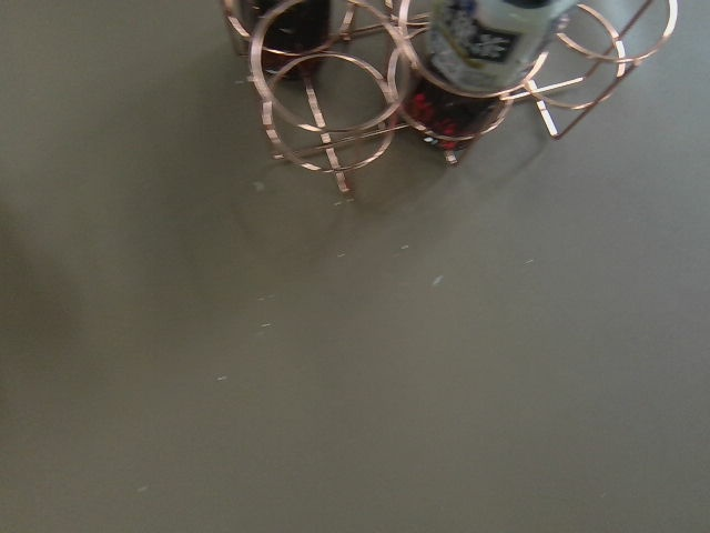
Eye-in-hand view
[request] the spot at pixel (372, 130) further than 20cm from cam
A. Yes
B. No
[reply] A
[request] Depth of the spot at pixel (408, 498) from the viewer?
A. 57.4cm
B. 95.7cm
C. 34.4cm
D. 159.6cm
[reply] C
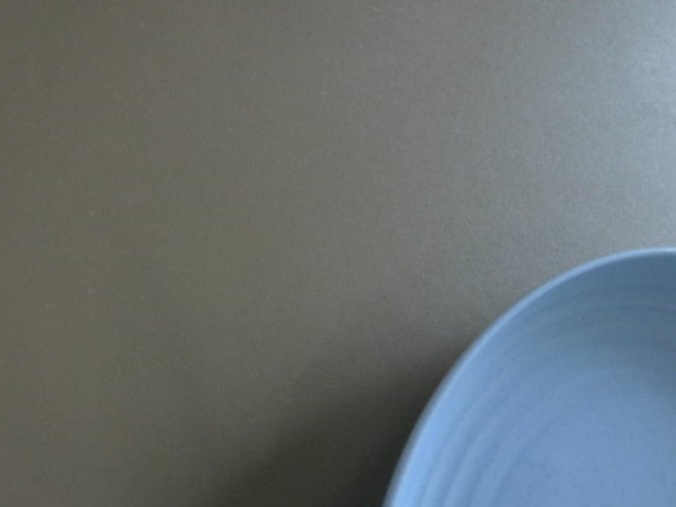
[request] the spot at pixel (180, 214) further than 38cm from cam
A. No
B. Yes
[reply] A
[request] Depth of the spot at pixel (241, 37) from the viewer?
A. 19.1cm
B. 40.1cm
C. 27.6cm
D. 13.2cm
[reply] A
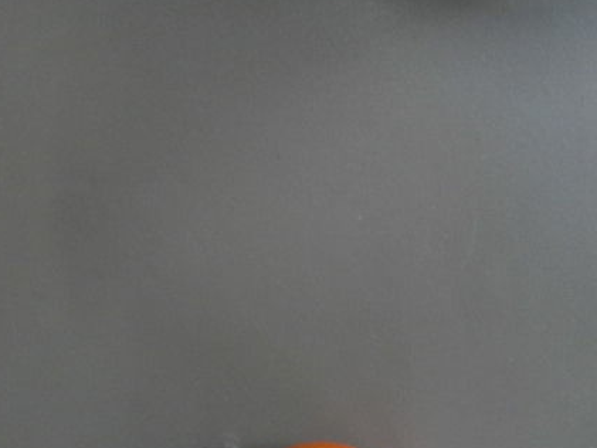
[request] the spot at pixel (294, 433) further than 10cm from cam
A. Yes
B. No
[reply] A
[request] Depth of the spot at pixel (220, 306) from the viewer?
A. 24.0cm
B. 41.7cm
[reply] A
